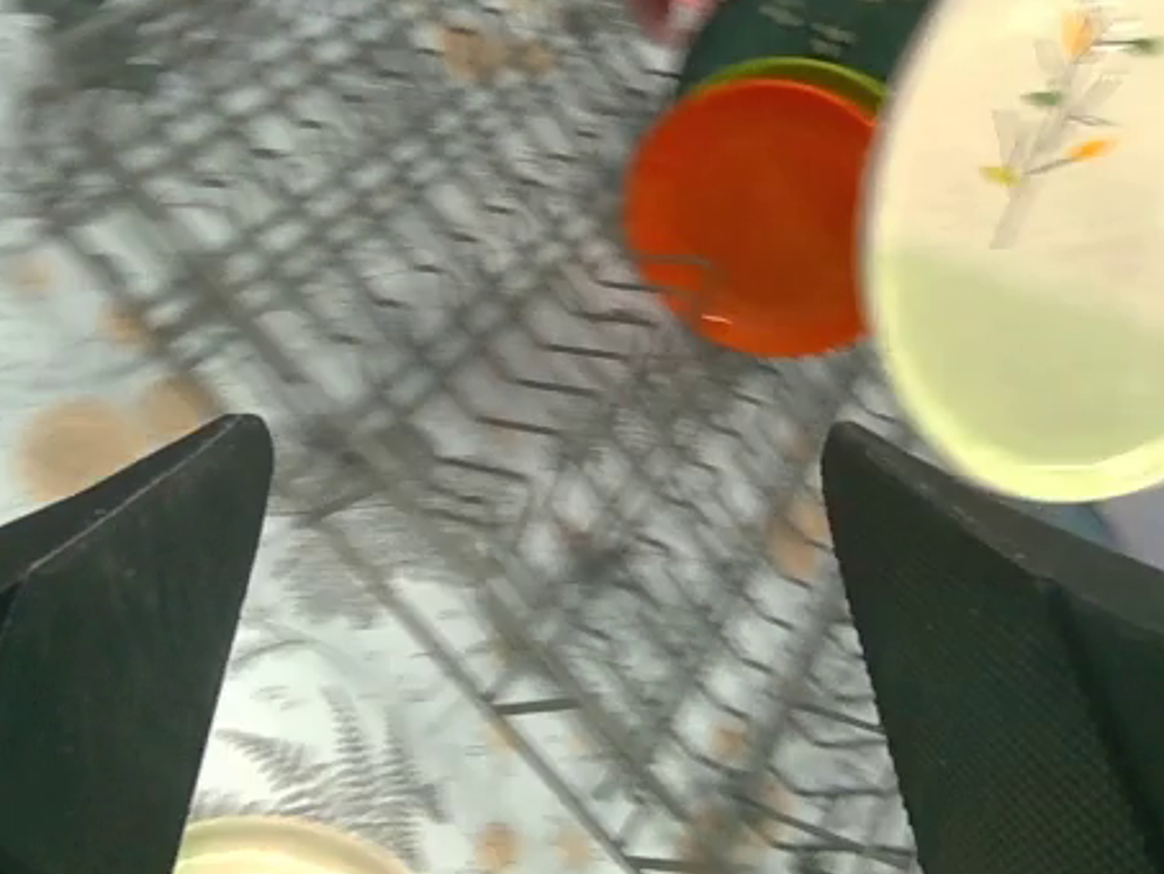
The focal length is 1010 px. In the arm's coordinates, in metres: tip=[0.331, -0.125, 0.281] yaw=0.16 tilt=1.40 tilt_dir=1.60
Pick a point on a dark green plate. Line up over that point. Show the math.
Dark green plate: pixel (851, 3)
Where the gripper would land: (78, 657)
Error right in the image ≈ 0.252 m
Error up in the image ≈ 0.312 m
Image right, in the arm's axes = (cos(yaw), sin(yaw)) = (cos(0.16), sin(0.16)) = (0.987, 0.159)
Image up, in the arm's axes = (-sin(yaw), cos(yaw)) = (-0.159, 0.987)
Move = error right × image right + error up × image up = 0.252 × (0.987, 0.159) + 0.312 × (-0.159, 0.987) = (0.199, 0.348) m
New position = tip + move = (0.331, -0.125) + (0.199, 0.348) = (0.530, 0.223) m
Distance to move = √(0.199² + 0.348²) = 0.401 m
Lined up before moving (within 0.02 m)? 0.401 ≥ 0.02, so no
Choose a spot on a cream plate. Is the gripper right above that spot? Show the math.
Cream plate: pixel (1152, 60)
Where the gripper would land: (78, 657)
Error right in the image ≈ 0.200 m
Error up in the image ≈ 0.157 m
Image right, in the arm's axes = (cos(yaw), sin(yaw)) = (cos(0.16), sin(0.16)) = (0.987, 0.159)
Image up, in the arm's axes = (-sin(yaw), cos(yaw)) = (-0.159, 0.987)
Move = error right × image right + error up × image up = 0.200 × (0.987, 0.159) + 0.157 × (-0.159, 0.987) = (0.172, 0.187) m
New position = tip + move = (0.331, -0.125) + (0.172, 0.187) = (0.503, 0.062) m
Distance to move = √(0.172² + 0.187²) = 0.254 m
Lined up (within 0.02 m)? 0.254 ≥ 0.02, so no
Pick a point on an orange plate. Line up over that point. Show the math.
Orange plate: pixel (741, 194)
Where the gripper would land: (78, 657)
Error right in the image ≈ 0.252 m
Error up in the image ≈ 0.244 m
Image right, in the arm's axes = (cos(yaw), sin(yaw)) = (cos(0.16), sin(0.16)) = (0.987, 0.159)
Image up, in the arm's axes = (-sin(yaw), cos(yaw)) = (-0.159, 0.987)
Move = error right × image right + error up × image up = 0.252 × (0.987, 0.159) + 0.244 × (-0.159, 0.987) = (0.210, 0.281) m
New position = tip + move = (0.331, -0.125) + (0.210, 0.281) = (0.541, 0.156) m
Distance to move = √(0.210² + 0.281²) = 0.351 m
Lined up before moving (within 0.02 m)? 0.351 ≥ 0.02, so no
